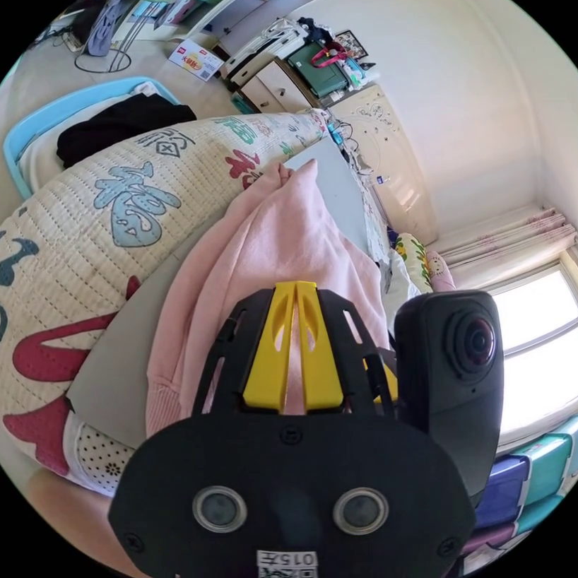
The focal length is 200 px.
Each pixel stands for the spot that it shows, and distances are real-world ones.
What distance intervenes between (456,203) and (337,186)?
225.9 cm

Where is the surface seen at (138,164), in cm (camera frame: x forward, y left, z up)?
(14.7, 16.0, 12.6)

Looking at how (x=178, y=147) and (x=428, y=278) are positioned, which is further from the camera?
(x=428, y=278)

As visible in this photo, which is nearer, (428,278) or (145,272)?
(145,272)

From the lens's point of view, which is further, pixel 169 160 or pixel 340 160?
pixel 340 160

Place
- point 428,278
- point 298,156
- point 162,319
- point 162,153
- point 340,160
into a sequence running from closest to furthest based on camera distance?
1. point 162,319
2. point 162,153
3. point 298,156
4. point 340,160
5. point 428,278

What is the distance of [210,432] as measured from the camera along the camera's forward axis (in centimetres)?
4.7

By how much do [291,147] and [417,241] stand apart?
1.838 meters

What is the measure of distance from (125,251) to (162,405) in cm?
11.9

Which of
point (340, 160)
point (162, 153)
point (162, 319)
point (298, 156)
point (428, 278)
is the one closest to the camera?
point (162, 319)

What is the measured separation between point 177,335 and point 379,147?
91.61 inches

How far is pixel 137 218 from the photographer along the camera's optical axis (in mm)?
139

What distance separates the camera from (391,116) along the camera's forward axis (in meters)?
1.332

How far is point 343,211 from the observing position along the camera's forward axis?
0.675 meters

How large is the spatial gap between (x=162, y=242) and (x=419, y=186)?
8.450ft

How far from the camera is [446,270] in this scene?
153.0 cm

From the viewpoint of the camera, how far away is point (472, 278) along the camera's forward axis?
5.189 ft

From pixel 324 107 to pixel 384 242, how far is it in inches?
53.42

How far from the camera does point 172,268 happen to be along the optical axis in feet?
0.493

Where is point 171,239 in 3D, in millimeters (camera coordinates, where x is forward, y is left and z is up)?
(165, 111, 45)

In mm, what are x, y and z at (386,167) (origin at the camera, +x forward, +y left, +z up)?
(1748, -1061, 1308)

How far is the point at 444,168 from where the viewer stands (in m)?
1.550

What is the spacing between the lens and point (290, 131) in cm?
56.5
